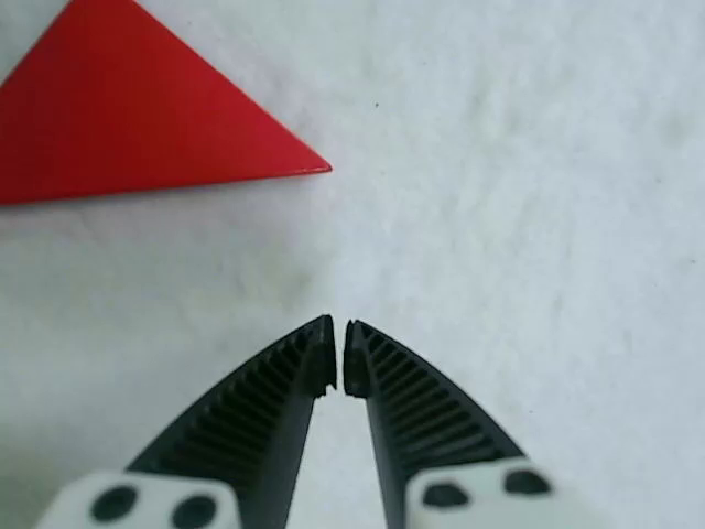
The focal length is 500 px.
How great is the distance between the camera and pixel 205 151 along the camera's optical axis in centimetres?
12.7

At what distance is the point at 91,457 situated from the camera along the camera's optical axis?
0.438 feet

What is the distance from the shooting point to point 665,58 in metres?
0.169

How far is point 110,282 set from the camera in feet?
0.429

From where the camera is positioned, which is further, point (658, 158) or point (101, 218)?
point (658, 158)

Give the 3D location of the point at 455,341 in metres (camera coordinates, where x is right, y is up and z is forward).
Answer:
(0.034, -0.026, 0.156)

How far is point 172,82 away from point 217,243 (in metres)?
0.042

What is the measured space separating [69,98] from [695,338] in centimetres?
21.1

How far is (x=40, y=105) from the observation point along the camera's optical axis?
117 millimetres

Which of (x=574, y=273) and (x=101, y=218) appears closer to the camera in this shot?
(x=101, y=218)

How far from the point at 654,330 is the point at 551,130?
0.080m

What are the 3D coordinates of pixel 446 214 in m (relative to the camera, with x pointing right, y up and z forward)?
(0.031, 0.013, 0.152)

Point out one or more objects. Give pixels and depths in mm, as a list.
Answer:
- red triangle (127, 110): 122 mm

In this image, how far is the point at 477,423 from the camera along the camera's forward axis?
9.1 centimetres

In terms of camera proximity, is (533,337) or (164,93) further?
(533,337)

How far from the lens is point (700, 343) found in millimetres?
181

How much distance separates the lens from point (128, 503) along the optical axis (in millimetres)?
75

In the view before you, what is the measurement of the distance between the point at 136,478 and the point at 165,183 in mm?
72
